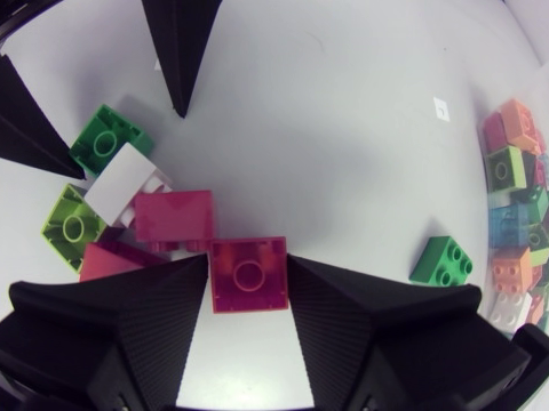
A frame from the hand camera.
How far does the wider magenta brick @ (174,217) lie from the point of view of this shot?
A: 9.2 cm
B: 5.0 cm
A
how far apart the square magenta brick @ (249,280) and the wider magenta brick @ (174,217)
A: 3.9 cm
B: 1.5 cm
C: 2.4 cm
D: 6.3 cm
A
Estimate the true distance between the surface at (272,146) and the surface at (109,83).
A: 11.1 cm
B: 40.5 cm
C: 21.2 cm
A
